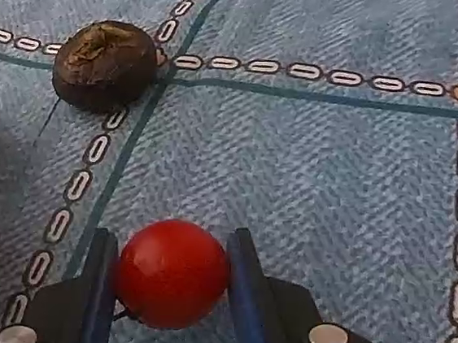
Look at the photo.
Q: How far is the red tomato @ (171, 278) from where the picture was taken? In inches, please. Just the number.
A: 4
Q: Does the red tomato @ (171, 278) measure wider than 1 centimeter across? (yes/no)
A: yes
